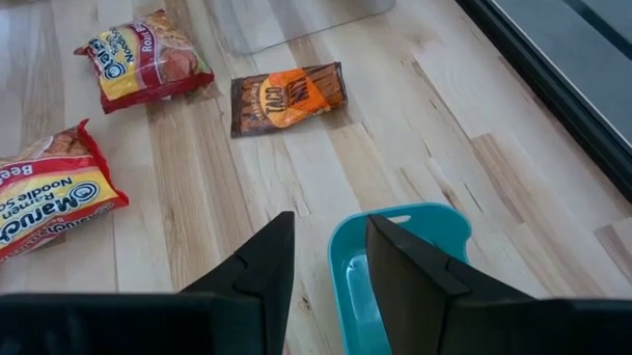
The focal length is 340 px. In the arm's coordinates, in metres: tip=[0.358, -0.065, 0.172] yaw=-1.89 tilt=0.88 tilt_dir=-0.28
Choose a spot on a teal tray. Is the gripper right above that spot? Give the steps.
Teal tray: pixel (438, 227)
Going straight down, the gripper lands at: (322, 306)
Gap right in the picture ≈ 0.091 m
Gap up in the picture ≈ 0.051 m
Picture right, in the arm's axes = (cos(yaw), sin(yaw)) = (cos(-1.89), sin(-1.89)) = (-0.314, -0.949)
Picture up, in the arm's axes = (-sin(yaw), cos(yaw)) = (0.949, -0.314)
Move = gap right × picture right + gap up × picture up = 0.091 × (-0.314, -0.949) + 0.051 × (0.949, -0.314) = (0.020, -0.102) m
Target = tip + move = (0.358, -0.065) + (0.020, -0.102) = (0.378, -0.167) m
Distance to move = √(0.020² + (-0.102)²) = 0.104 m
Lined up (within 0.02 m)? 0.104 ≥ 0.02, so no
